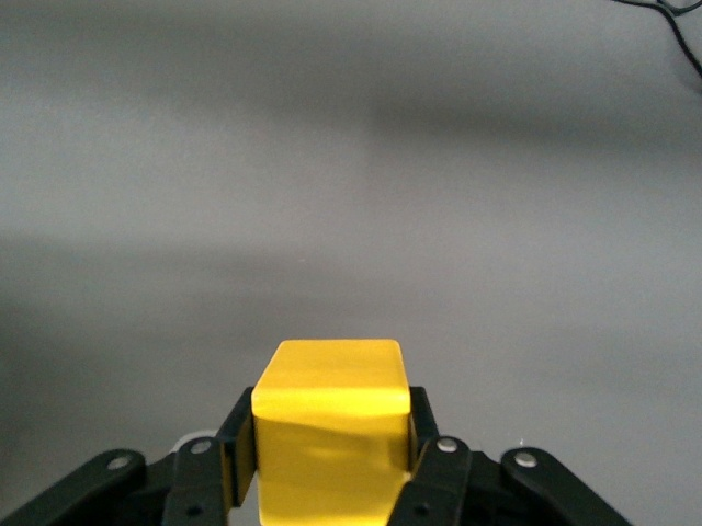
### Based on this photo, what's the distance between the spot at (416,477) and the spot at (24,379) in millimeters?
563 millimetres.

### Based on this photo, what's the distance between the spot at (479,71) and the spot at (312,185) in millimeters?
192 millimetres.

### Based on this photo, what's the distance between the spot at (444,503) and the spot at (22,345) in millimeters?
562 millimetres.

